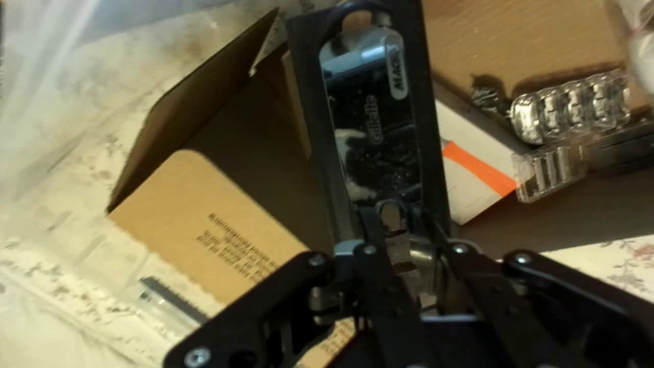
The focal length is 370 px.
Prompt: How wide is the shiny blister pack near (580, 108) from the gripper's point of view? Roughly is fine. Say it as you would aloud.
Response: five centimetres

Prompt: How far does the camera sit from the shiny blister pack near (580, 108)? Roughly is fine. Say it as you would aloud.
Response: thirty-three centimetres

